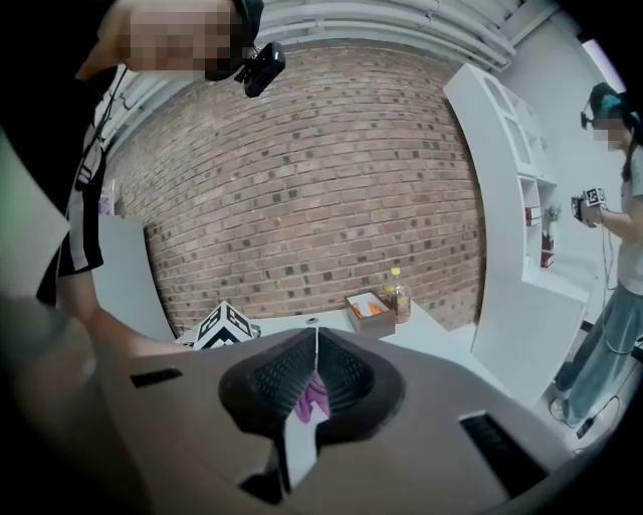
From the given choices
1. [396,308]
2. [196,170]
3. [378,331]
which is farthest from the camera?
[196,170]

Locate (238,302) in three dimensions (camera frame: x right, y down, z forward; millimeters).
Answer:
(-448, 265, 744)

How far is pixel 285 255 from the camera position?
70.6 cm

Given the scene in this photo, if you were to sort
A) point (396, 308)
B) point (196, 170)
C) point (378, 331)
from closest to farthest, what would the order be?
1. point (378, 331)
2. point (396, 308)
3. point (196, 170)

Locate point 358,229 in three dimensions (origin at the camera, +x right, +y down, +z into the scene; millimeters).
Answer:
(171, -109, 684)

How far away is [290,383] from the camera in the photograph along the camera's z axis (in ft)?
0.25

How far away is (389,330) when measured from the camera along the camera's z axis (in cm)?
45.0

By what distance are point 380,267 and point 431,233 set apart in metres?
0.33

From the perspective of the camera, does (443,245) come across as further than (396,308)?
Yes

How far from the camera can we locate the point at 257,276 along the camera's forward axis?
28.44 inches

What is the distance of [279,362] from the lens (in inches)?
2.66

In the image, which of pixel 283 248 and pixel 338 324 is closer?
pixel 338 324

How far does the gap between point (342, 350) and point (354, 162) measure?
0.76m

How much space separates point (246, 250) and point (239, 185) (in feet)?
1.08

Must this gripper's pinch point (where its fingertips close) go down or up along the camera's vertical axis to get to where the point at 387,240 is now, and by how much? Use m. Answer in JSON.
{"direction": "up", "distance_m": 0.113}

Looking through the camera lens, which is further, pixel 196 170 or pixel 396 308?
pixel 196 170

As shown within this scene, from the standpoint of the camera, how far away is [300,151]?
0.64m

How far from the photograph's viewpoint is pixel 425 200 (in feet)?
2.15

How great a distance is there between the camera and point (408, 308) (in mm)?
483

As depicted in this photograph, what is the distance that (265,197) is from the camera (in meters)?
0.67

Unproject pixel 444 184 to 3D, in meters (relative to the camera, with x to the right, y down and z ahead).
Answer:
(0.664, -0.371, 0.641)

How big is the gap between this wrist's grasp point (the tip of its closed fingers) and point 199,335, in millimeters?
191

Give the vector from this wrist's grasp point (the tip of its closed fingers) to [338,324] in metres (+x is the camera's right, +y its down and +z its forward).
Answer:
(0.077, 0.241, 0.485)

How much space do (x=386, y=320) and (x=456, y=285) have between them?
2.127 ft

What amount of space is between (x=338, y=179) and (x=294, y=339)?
69.7cm

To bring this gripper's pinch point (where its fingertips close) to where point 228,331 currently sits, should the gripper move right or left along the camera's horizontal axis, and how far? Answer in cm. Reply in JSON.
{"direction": "left", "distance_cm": 11.3}

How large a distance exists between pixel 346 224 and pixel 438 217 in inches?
19.76
